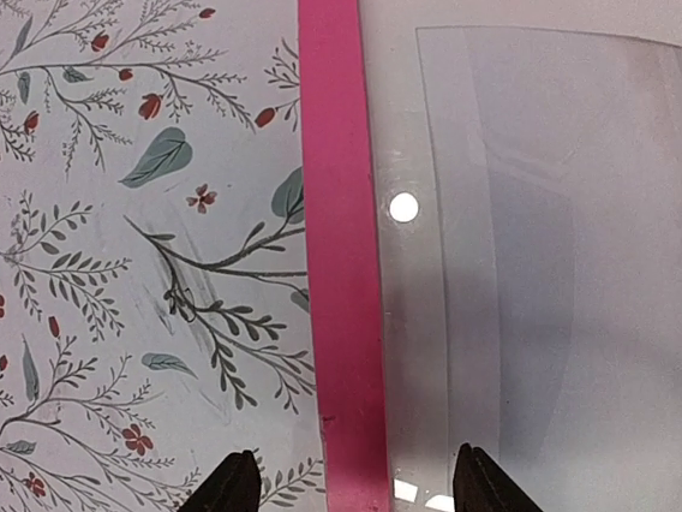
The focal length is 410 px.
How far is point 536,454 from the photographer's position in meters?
0.124

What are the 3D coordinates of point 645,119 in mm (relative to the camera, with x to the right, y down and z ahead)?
(116, -53, 120)

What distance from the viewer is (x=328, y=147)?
0.123 meters

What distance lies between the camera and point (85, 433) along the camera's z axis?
0.479 ft

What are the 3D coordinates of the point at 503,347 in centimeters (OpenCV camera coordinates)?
(5.3, 3.0, 12.3)

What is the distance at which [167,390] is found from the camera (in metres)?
0.142

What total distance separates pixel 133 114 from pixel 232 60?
0.047m

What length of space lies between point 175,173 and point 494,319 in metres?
0.125

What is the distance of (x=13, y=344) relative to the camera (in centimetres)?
15.3

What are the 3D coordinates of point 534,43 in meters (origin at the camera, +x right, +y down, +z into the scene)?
(0.071, -0.078, 0.125)

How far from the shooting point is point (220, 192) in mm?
143

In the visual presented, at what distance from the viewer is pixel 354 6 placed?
0.405 feet

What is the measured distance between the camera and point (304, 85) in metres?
0.126

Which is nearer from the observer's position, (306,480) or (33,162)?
(306,480)

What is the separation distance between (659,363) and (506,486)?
10.0 centimetres

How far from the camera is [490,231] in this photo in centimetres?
12.4

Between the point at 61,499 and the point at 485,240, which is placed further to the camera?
the point at 61,499

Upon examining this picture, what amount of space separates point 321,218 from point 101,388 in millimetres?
118

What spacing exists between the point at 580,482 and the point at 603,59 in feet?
0.534

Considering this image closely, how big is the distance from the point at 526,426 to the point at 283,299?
9.6 cm

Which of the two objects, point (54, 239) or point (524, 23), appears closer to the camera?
point (524, 23)
